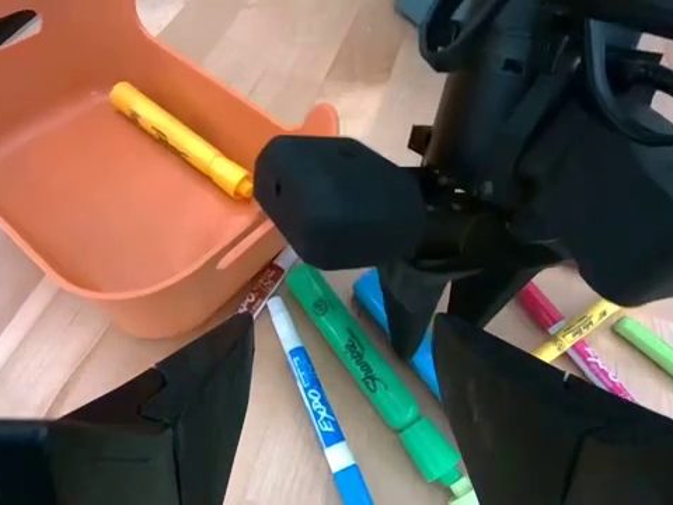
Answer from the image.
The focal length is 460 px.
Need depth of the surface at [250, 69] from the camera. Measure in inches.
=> 13.8 inches
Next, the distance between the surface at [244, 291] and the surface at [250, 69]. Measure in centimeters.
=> 19.7 centimeters
